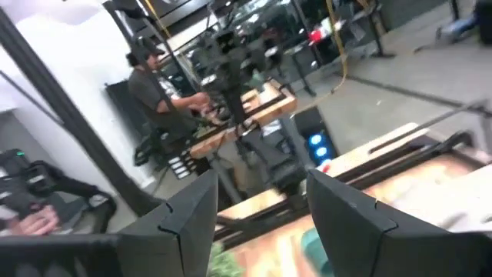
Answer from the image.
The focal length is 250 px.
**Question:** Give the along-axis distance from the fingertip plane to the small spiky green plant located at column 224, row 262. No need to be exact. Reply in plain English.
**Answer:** Along where the gripper points, the separation between its tips and the small spiky green plant located at column 224, row 262 is 26 cm.

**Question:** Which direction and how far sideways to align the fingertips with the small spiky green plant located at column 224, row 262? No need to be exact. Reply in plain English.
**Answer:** Measured left/right from the fingertips, the small spiky green plant located at column 224, row 262 sits 5 cm left.

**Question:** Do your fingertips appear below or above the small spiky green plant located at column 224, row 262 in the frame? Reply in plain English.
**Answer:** In the frame, the fingertips are above the small spiky green plant located at column 224, row 262.

